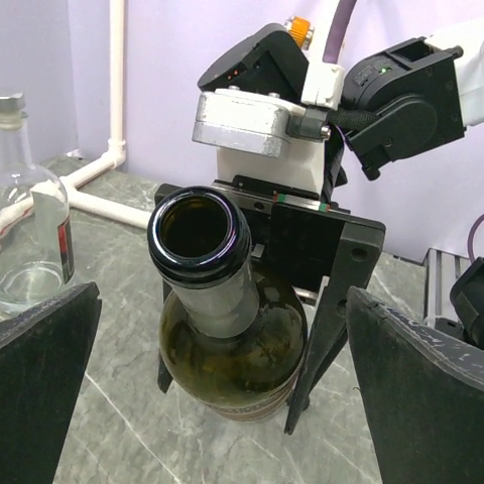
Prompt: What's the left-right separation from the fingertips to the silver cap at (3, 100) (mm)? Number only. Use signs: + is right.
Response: -205

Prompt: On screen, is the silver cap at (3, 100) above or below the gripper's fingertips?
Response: above

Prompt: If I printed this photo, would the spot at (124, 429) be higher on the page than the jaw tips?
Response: no

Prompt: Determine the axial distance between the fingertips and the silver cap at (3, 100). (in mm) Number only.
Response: 258

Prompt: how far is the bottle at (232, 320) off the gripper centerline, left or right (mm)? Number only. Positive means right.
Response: +4

